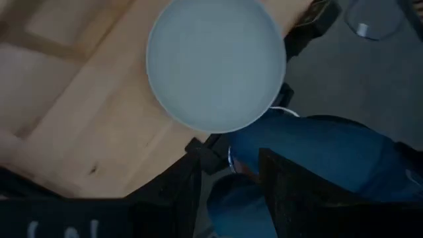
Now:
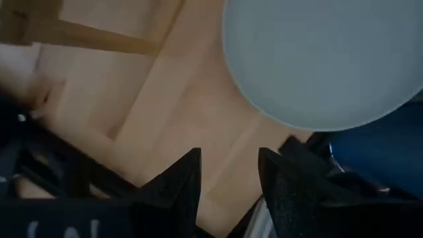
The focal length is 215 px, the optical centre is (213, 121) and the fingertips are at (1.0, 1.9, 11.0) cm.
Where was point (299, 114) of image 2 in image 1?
[200, 121]
